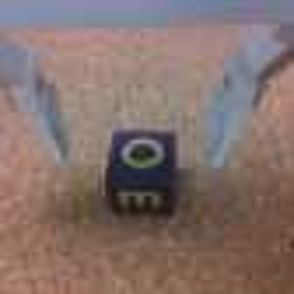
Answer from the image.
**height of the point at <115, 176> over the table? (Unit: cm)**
3.3 centimeters.

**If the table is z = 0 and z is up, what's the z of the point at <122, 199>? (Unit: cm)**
1.8 centimeters.

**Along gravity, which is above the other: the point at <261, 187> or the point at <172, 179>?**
The point at <172, 179>.

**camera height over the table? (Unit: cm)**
18.9 centimeters.

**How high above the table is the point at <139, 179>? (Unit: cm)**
3.3 centimeters.

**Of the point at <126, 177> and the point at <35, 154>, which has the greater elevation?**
The point at <126, 177>.

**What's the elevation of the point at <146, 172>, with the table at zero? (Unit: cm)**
3.4 centimeters.

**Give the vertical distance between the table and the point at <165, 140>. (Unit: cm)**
3.5 centimeters.

